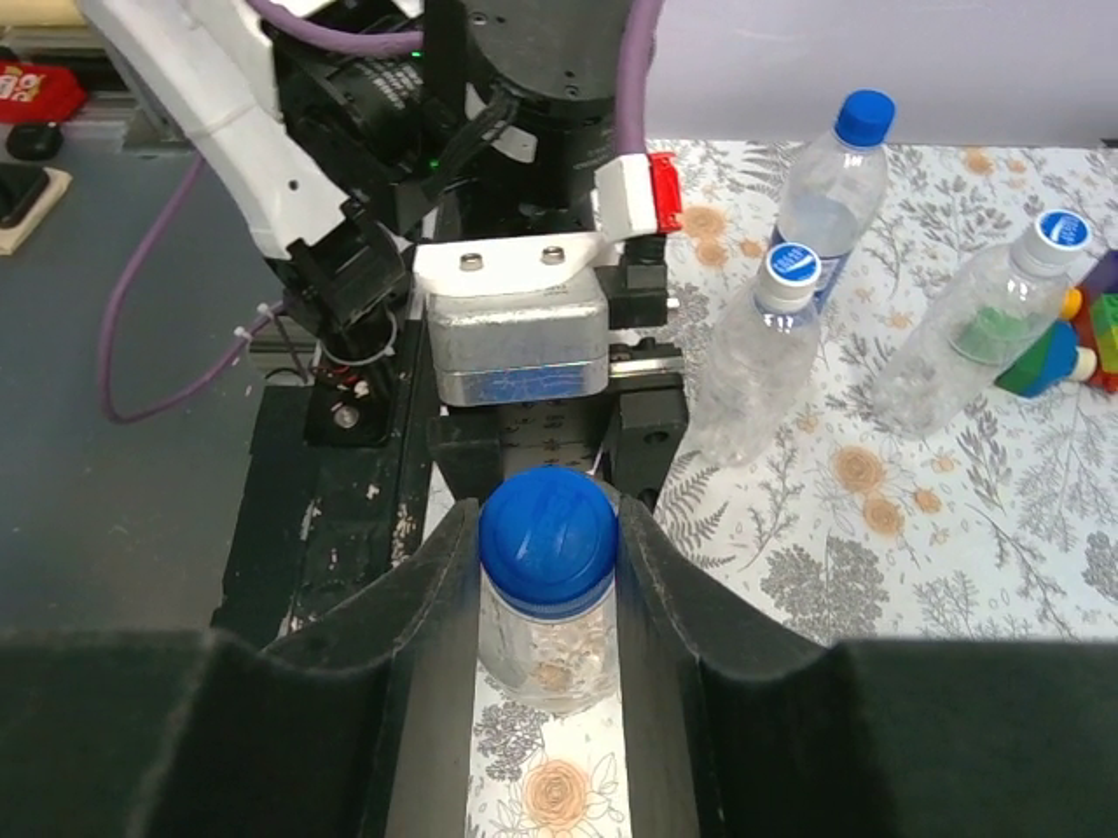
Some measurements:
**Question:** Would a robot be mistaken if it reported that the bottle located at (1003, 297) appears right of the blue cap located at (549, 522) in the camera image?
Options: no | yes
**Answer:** no

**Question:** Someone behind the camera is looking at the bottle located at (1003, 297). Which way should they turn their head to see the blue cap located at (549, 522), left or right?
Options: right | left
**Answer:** left

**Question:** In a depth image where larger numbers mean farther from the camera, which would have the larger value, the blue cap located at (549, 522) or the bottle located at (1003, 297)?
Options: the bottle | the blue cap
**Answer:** the bottle

